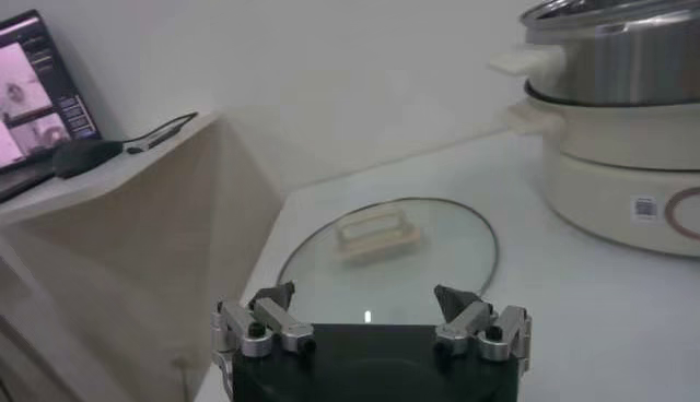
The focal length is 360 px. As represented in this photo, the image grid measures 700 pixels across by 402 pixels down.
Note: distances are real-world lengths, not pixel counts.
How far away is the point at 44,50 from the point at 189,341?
0.76 meters

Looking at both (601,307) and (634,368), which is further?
(601,307)

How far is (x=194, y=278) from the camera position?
89.3 centimetres

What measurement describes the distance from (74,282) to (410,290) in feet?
3.10

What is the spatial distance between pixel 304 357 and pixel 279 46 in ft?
2.02

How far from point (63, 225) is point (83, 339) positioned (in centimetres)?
35.5

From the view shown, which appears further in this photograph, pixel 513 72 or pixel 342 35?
pixel 342 35

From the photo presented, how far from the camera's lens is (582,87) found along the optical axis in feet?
0.99

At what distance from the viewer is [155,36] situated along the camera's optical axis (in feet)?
2.12

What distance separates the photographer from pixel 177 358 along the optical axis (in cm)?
103.5

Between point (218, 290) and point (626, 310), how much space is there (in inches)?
33.25

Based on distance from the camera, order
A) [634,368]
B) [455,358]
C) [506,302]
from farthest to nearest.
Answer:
[506,302] → [634,368] → [455,358]

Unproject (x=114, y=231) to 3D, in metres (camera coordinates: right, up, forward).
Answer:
(-0.560, -0.067, 0.841)

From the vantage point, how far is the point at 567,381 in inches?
10.46

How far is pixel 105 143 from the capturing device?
0.55m

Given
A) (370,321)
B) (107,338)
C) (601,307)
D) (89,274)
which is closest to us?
(601,307)

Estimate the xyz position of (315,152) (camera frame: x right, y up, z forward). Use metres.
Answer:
(-0.073, 0.102, 0.729)

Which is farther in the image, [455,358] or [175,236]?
[175,236]

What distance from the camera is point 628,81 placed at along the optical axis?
0.27 m

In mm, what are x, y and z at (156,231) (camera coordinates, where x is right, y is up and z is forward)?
(-455, -66, 835)

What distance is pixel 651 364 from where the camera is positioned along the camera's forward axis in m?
0.26

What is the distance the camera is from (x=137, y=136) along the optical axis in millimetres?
734

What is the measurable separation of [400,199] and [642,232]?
1.033ft
